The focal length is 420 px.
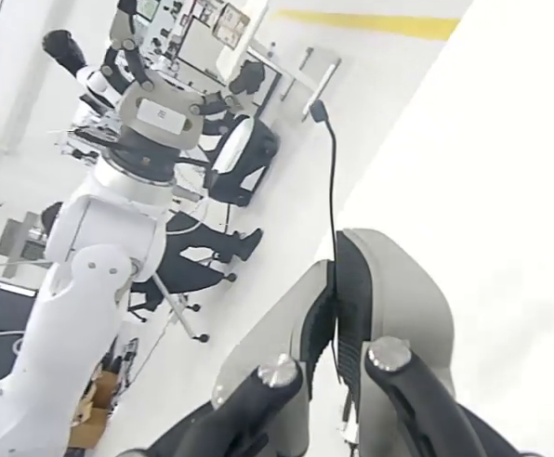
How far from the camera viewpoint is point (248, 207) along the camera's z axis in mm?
3430

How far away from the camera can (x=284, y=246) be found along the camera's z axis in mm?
2540

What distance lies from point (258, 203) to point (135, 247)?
2802 mm

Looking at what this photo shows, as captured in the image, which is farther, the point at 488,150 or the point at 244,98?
the point at 488,150

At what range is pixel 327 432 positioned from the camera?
153.8cm

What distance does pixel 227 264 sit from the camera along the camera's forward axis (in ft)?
10.527

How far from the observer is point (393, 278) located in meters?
0.102

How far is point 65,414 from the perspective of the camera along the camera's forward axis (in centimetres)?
50.6

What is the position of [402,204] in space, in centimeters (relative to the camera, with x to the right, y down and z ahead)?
(18.4, -3.2, 57.9)

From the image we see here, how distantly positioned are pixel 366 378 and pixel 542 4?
0.601 m

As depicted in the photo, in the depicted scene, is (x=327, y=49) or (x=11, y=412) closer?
(x=11, y=412)

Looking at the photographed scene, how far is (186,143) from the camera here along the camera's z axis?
41.3 cm

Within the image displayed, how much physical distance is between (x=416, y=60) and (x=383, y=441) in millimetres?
2257

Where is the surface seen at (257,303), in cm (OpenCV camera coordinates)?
(-8.9, 46.9, 256.3)

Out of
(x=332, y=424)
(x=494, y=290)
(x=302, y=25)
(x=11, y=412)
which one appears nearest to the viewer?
(x=494, y=290)

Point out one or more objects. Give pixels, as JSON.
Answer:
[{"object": "zip tie", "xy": [334, 167]}, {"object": "black cable", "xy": [318, 113]}]

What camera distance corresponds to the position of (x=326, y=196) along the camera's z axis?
2303 millimetres

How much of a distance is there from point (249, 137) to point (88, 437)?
3.422m
